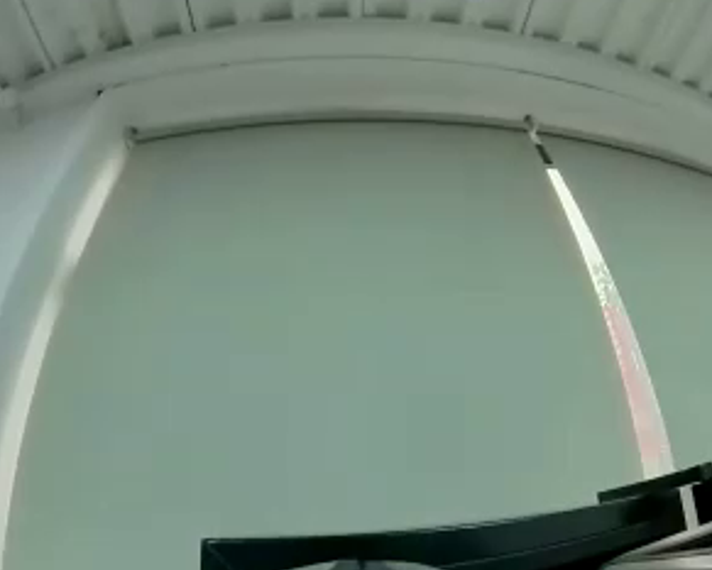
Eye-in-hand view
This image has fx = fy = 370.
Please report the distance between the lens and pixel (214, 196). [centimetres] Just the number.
125.6
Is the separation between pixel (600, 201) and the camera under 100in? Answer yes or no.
yes
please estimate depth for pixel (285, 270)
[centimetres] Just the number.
106.0
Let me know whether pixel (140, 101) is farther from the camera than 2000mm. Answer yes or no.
no
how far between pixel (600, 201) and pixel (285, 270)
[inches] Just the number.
49.5
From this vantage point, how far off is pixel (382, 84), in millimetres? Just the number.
1537
